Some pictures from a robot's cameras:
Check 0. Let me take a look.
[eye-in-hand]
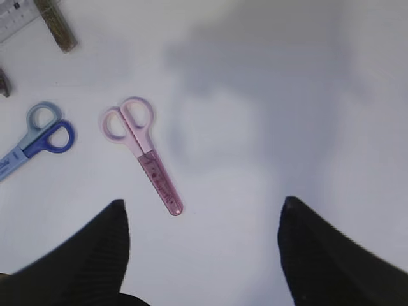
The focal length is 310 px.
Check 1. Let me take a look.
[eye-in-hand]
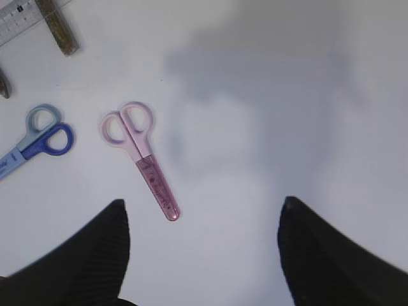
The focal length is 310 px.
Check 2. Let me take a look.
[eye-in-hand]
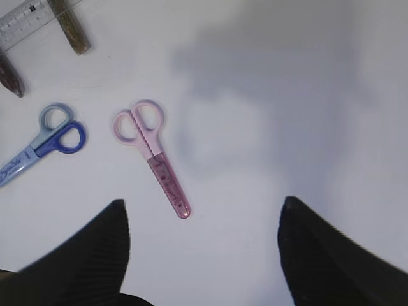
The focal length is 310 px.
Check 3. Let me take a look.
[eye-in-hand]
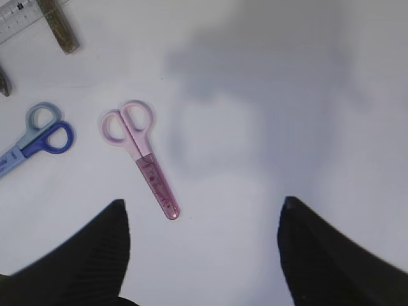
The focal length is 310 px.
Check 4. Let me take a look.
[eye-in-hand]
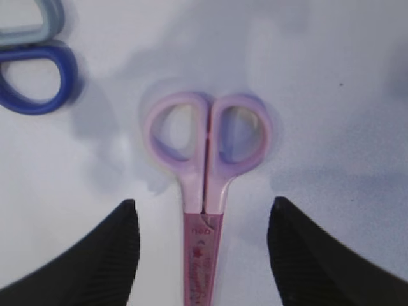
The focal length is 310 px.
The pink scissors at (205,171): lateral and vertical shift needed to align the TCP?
Right 0.2 cm / up 0.4 cm
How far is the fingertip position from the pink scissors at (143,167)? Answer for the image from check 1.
19.5 cm
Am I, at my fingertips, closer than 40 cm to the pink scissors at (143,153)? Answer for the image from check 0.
Yes
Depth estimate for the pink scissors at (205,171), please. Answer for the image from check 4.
13.7 cm
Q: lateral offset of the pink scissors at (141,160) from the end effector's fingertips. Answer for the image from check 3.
Left 5.7 cm
